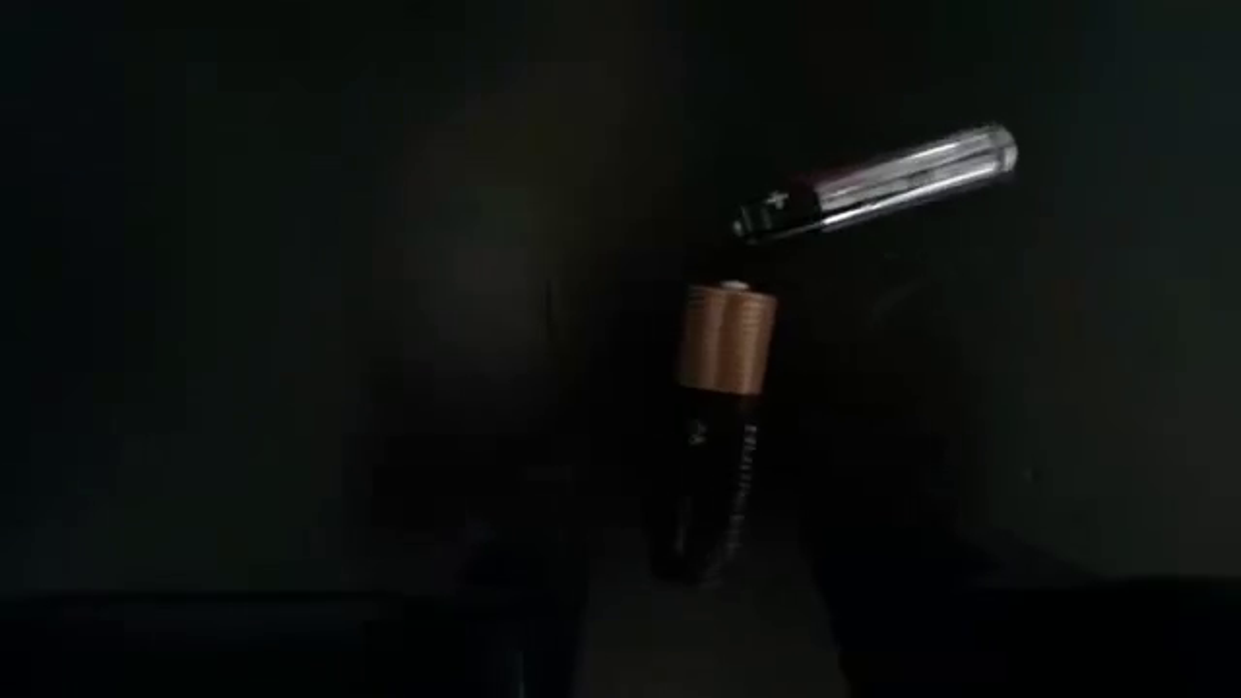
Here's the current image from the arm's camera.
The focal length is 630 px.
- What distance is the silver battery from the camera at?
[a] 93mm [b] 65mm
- a
